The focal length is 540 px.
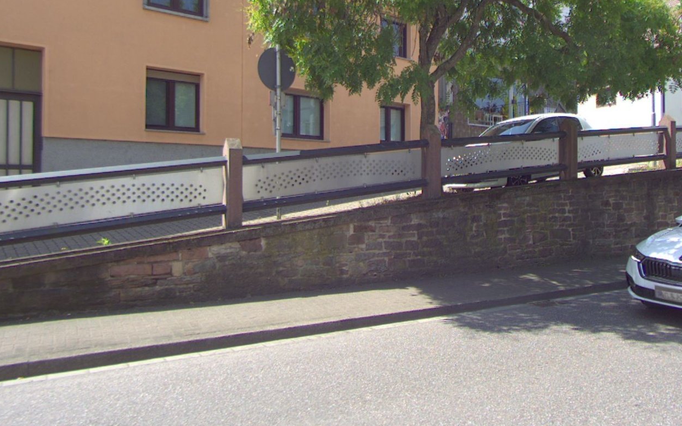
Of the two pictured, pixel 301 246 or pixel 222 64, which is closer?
pixel 301 246

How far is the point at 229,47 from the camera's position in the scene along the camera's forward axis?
12.7 meters

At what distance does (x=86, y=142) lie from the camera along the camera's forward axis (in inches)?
432

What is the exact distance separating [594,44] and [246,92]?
803cm

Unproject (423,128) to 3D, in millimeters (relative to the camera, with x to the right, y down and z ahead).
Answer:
(1306, -1270, 8374)

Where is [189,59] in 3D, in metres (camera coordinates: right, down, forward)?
(-3.43, -3.33, 12.08)

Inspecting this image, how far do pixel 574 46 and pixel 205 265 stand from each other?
6.50m

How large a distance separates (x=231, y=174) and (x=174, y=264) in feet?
4.18

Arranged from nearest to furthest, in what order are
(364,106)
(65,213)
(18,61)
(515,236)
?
(65,213), (515,236), (18,61), (364,106)

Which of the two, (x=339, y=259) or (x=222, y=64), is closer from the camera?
(x=339, y=259)

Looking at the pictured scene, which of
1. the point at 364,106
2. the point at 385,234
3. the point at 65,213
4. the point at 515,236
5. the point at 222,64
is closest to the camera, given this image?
the point at 65,213

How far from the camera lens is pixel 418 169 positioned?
8393mm

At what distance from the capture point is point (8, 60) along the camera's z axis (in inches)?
401

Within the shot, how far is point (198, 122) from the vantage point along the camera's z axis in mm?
12368

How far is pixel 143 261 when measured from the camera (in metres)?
6.17

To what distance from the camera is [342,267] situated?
7.35m

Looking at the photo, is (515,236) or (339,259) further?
(515,236)

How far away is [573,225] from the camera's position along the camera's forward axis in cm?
954

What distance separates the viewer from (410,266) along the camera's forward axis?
7842 millimetres

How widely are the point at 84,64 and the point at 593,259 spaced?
10374 millimetres

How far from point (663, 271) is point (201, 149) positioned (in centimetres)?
953

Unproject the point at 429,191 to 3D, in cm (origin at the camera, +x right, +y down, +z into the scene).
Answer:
(137, -33, 835)

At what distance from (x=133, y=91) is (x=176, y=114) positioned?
3.91 feet
